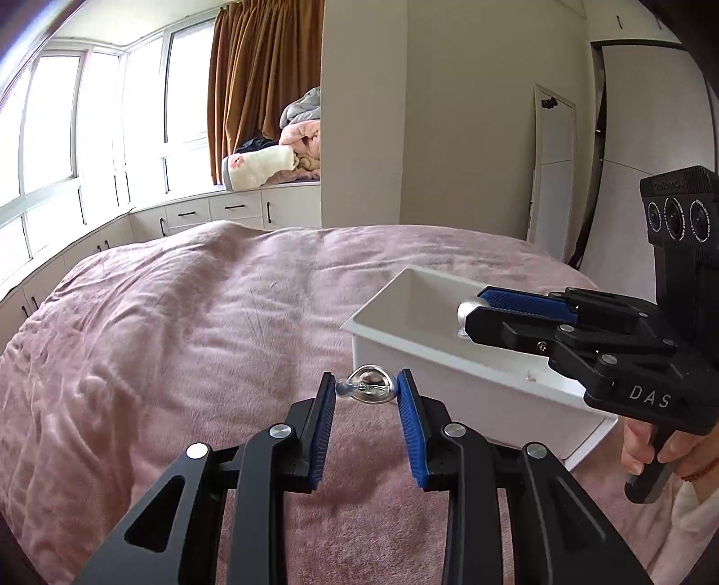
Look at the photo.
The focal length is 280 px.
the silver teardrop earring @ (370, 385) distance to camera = 12 cm
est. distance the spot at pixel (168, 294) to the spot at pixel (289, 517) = 39 cm
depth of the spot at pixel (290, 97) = 152 cm
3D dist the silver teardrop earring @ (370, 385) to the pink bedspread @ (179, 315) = 38 cm
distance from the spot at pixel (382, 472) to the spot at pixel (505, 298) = 19 cm
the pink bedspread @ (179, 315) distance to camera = 37 cm
